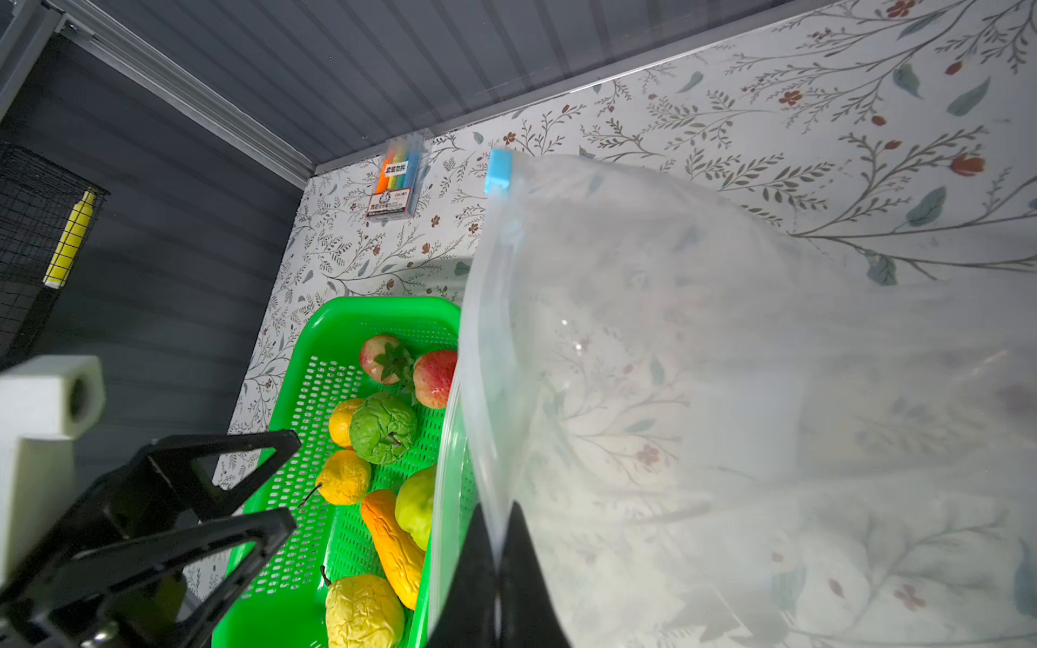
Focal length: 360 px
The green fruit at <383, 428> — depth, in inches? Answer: 14.8 inches
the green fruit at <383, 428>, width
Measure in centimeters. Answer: 6.7 centimeters
